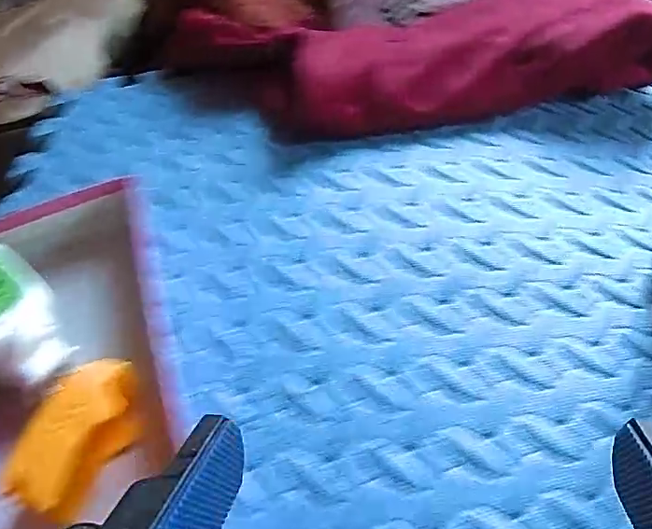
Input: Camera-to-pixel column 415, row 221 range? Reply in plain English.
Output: The estimated depth of pixel column 415, row 221 from the camera is 30.1 cm.
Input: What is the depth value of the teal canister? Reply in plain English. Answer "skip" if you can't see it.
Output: skip
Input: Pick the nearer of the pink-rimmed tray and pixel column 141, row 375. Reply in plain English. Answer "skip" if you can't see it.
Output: In this photo, of the pink-rimmed tray and pixel column 141, row 375, the one closer to the camera is pixel column 141, row 375.
